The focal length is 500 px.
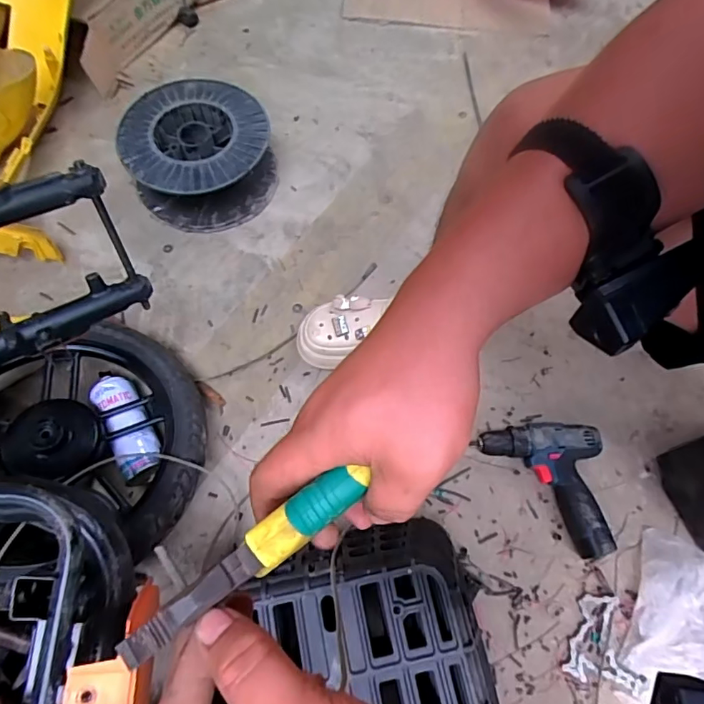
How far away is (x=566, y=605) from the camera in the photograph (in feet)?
2.336

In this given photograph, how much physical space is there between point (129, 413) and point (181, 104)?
0.580 meters

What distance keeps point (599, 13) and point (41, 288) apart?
5.474 feet

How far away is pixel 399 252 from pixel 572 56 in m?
0.893

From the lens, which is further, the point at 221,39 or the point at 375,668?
the point at 221,39

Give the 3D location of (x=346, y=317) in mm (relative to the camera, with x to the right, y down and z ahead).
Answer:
(-9, -56, 796)

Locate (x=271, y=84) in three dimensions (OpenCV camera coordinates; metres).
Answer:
(-0.185, -0.615, 1.141)

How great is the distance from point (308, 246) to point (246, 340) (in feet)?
0.742

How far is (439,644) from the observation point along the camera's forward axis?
1.610 ft

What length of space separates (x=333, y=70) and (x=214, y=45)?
28.8 cm

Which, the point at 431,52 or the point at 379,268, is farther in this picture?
the point at 431,52

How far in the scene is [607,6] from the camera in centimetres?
148.9

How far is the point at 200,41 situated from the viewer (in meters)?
1.187

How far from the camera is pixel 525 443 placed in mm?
754

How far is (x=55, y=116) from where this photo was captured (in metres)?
1.073

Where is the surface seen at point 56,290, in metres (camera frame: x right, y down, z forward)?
(-0.537, -0.112, 0.899)

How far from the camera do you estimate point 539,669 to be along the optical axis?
26.84 inches

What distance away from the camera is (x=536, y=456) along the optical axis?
0.754m

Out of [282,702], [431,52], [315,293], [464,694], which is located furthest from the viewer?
[431,52]

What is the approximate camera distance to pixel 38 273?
2.943 ft

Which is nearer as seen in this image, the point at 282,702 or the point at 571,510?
the point at 282,702

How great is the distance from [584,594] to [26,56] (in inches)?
52.21

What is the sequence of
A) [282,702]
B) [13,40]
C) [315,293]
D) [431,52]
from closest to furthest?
[282,702], [315,293], [13,40], [431,52]
